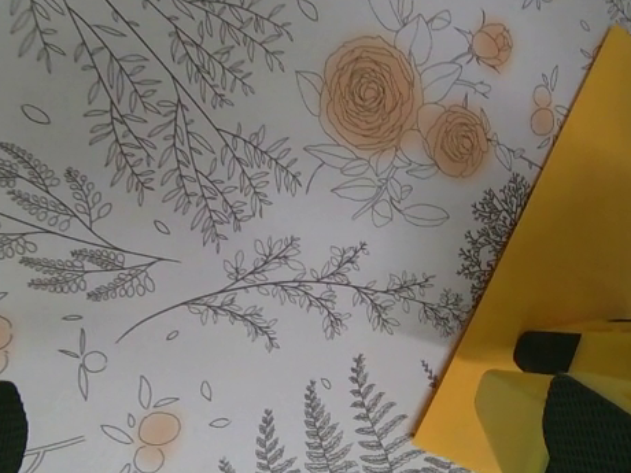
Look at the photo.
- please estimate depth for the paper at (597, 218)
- approximately 9.5 inches
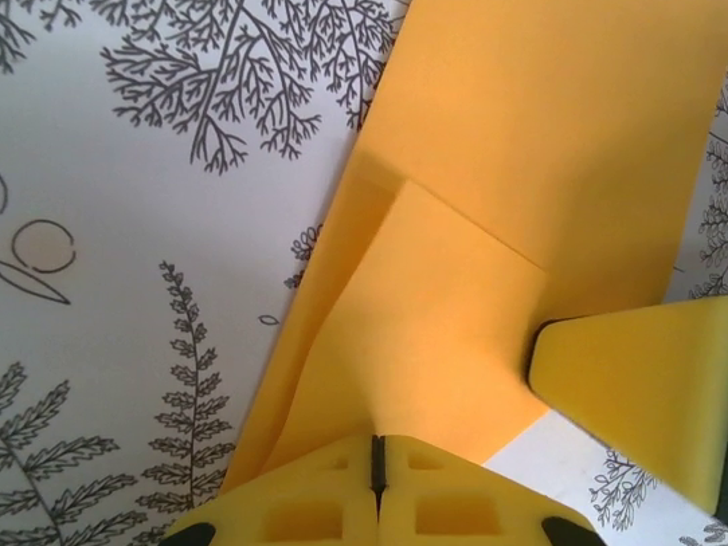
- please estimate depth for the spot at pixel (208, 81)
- approximately 3.1 inches
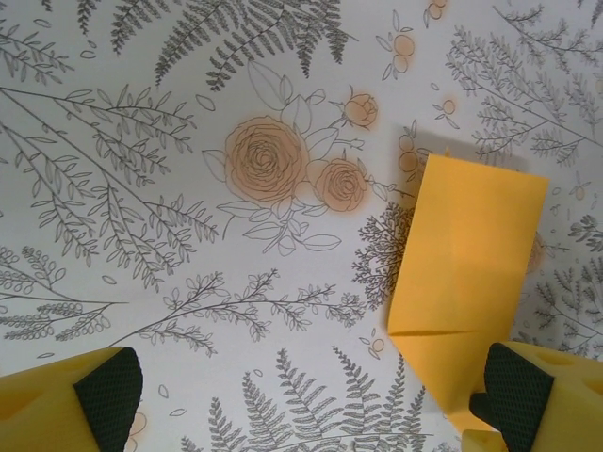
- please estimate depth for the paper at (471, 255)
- approximately 8.3 inches
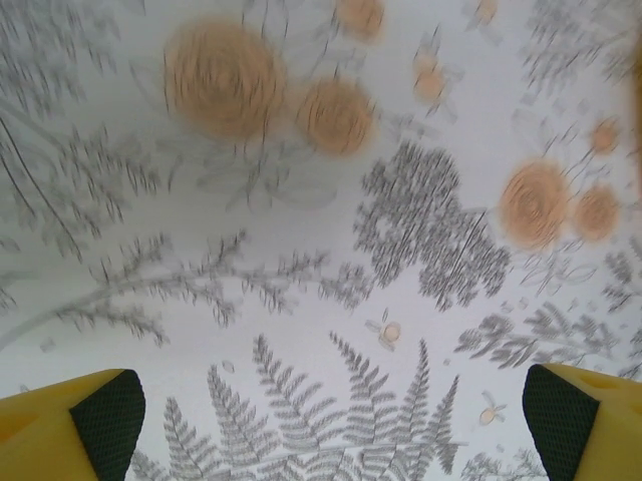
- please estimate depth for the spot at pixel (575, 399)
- approximately 2.9 inches
